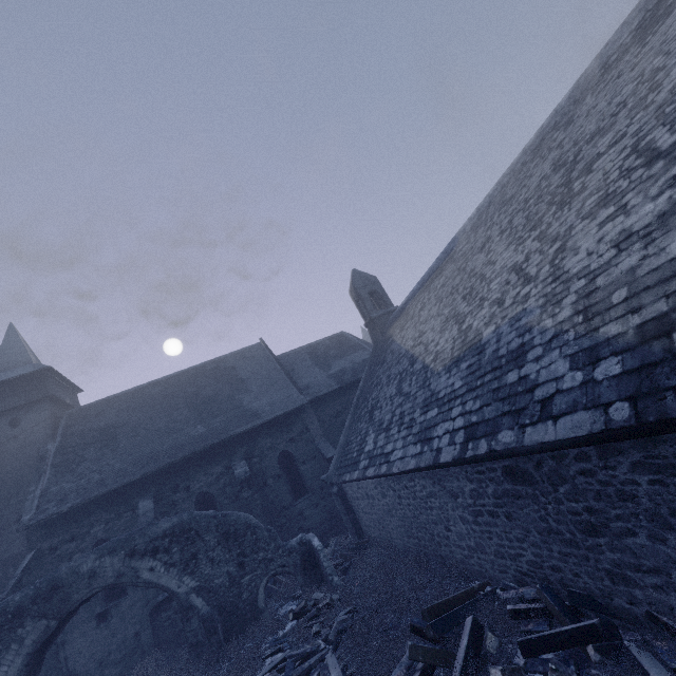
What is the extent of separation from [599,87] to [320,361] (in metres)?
18.6

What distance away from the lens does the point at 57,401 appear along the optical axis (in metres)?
19.8

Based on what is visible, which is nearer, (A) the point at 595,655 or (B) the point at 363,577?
(A) the point at 595,655

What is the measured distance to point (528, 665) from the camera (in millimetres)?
4926

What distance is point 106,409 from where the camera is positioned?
2019 centimetres

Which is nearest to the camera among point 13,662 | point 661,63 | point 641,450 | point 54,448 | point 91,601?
point 641,450

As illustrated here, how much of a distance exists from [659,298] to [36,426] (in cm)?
2508

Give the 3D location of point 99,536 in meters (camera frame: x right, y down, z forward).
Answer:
(-10.50, 8.73, 14.91)

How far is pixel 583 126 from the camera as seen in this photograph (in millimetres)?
7367

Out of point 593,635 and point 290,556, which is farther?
point 290,556

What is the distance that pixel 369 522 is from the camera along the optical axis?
1370cm

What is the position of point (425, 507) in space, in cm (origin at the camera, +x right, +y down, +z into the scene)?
(227, 441, 880)

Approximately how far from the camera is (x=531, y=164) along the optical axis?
30.4 ft

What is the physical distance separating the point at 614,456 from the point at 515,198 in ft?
24.9

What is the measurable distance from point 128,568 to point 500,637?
11.6m

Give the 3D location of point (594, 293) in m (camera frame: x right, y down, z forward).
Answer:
(3.64, -0.64, 4.80)

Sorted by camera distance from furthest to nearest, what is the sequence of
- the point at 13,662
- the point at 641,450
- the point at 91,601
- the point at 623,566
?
the point at 91,601 → the point at 13,662 → the point at 623,566 → the point at 641,450

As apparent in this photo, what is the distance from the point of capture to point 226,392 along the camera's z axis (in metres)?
20.6

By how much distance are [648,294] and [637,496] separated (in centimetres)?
236

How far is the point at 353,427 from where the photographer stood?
1680cm

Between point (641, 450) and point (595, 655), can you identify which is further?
point (595, 655)

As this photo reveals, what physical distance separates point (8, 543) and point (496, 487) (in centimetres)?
2199

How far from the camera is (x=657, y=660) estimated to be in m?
3.86
